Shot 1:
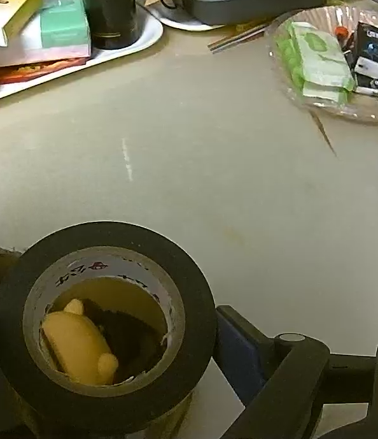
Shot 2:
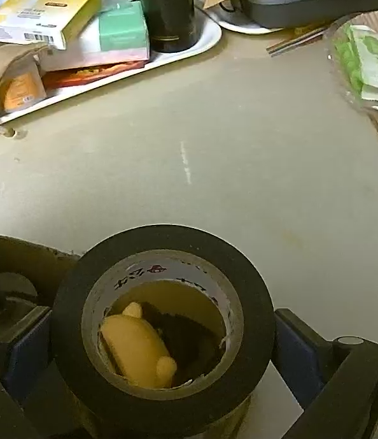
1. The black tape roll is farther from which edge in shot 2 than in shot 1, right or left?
Left
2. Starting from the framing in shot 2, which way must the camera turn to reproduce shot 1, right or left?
Right
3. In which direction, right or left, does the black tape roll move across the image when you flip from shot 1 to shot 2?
Right
